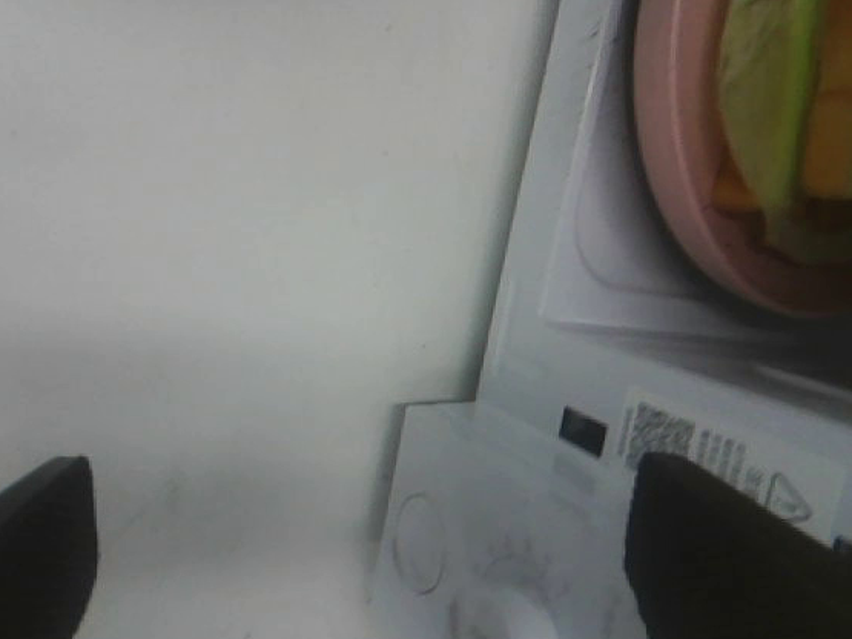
Operator: How far is the pink plate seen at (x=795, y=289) beyond where the jaws currently end, along the gripper axis in cm?
Robot: 19.4
Operator: My fingers vs the pink plate: how far apart, left to right in cm? Positive means left.
Robot: -18.1
